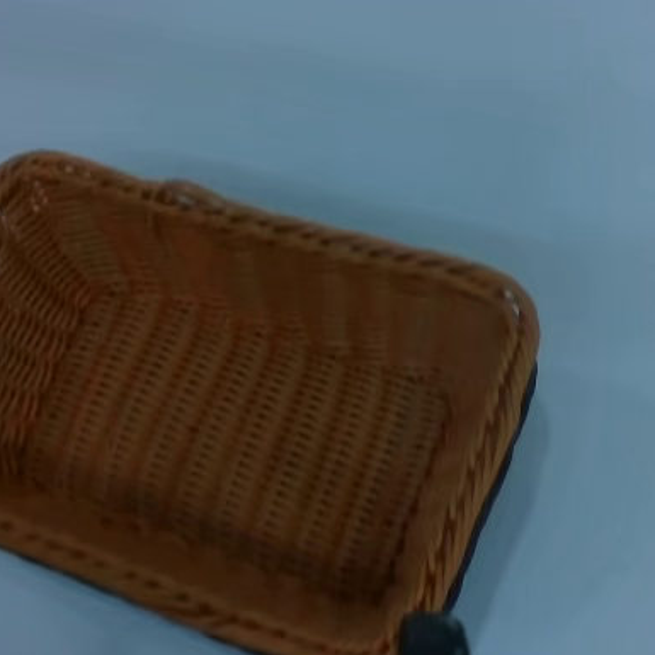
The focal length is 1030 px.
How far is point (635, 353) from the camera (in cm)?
59.8
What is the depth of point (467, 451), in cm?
45.7
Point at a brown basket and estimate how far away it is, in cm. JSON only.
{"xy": [216, 410], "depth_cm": 59.5}
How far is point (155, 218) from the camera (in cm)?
55.0
